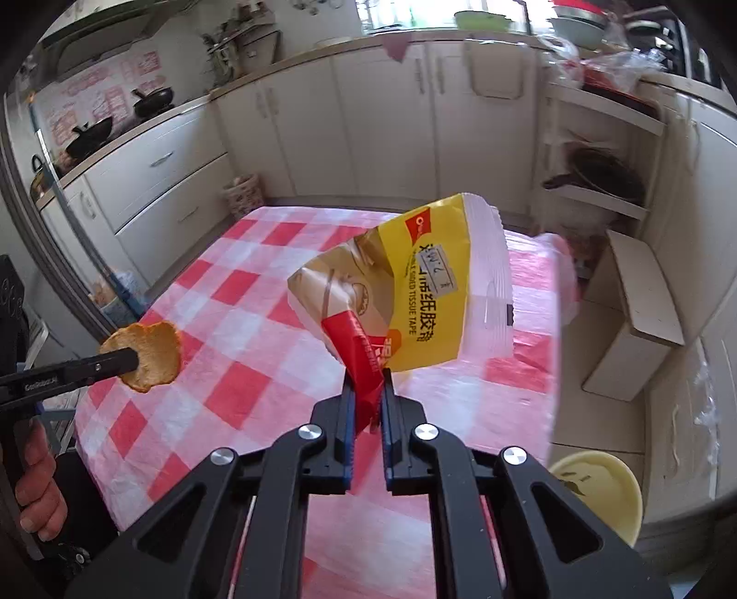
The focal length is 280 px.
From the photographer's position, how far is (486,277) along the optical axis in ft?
0.35

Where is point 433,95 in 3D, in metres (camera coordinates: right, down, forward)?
(0.222, -0.727, 0.745)

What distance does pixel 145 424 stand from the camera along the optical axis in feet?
0.68

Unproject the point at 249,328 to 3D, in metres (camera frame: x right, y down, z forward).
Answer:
(-0.122, 0.020, 0.276)

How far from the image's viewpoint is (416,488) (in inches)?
2.48

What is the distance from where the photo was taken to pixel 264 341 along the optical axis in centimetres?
26.1

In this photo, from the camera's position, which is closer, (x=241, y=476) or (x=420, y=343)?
(x=241, y=476)

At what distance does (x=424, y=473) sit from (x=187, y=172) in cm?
152.4

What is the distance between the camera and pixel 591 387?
1.702 ft

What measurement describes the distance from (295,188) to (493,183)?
932 millimetres

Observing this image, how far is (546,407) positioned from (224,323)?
0.32 metres

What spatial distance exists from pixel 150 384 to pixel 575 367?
827mm

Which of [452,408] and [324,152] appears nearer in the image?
[452,408]

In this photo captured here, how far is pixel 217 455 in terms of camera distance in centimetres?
6.0

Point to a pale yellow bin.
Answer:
(599, 488)

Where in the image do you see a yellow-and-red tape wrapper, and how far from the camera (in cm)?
[414, 286], 10.3 cm

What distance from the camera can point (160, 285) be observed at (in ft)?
3.63

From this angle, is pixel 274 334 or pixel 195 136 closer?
pixel 274 334

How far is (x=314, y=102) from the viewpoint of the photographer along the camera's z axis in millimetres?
921
